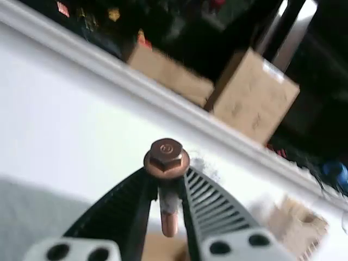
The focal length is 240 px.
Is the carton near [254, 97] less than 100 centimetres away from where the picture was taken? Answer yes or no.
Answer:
Yes
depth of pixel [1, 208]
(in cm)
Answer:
34.8
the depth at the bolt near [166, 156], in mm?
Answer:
113
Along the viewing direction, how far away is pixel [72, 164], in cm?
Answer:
45.1
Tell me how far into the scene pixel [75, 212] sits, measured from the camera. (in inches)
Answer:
17.3
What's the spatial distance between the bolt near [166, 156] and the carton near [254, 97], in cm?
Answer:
55.0
